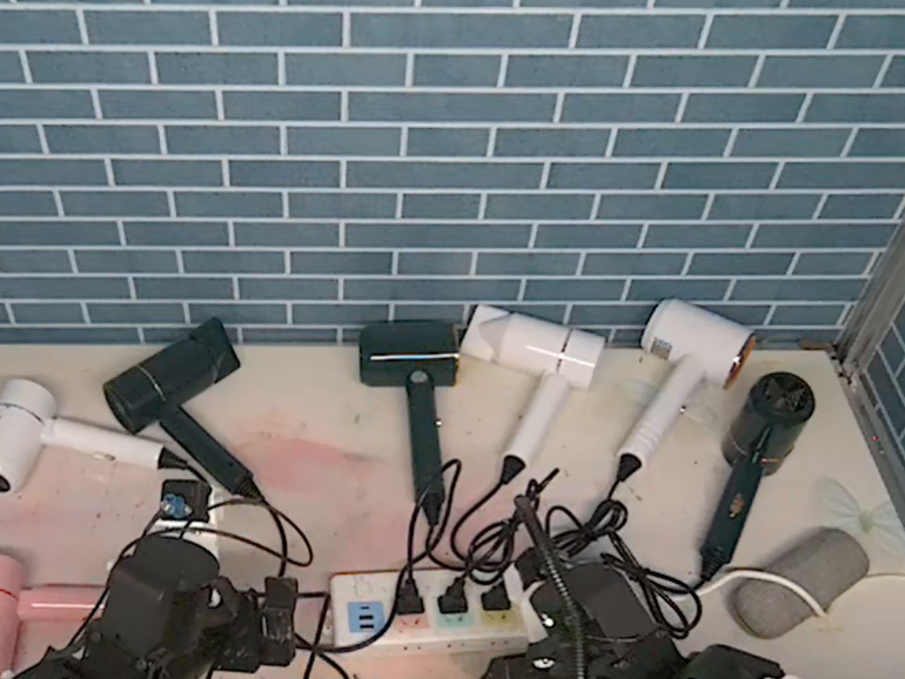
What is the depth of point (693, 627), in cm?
97.1
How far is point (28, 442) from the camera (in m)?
1.093
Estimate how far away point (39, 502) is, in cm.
109.6
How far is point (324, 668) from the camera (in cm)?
96.8
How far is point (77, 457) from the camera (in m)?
1.112
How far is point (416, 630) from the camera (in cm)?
95.7
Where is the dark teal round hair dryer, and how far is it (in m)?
(762, 438), 1.073 m
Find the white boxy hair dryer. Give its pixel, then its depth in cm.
(533, 419), 112.9 cm
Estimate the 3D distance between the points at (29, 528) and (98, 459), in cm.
10.2
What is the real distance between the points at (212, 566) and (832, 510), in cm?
76.0
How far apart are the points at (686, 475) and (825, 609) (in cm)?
20.1
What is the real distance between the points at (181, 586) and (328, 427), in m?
0.545
